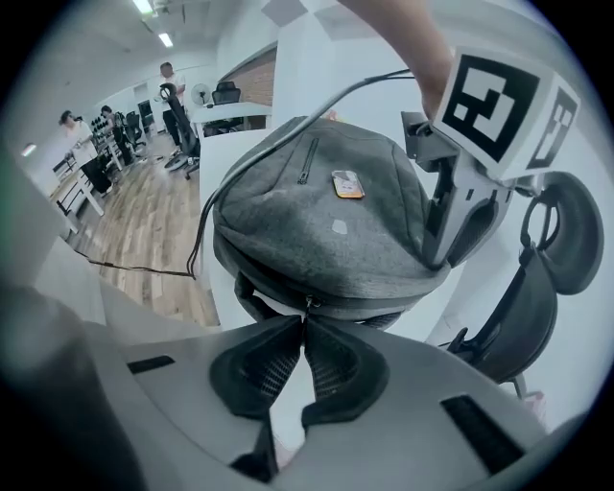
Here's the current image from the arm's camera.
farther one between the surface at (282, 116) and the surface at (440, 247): The surface at (282, 116)
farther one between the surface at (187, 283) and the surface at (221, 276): The surface at (187, 283)
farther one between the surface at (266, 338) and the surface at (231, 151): The surface at (231, 151)
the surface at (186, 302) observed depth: 720mm
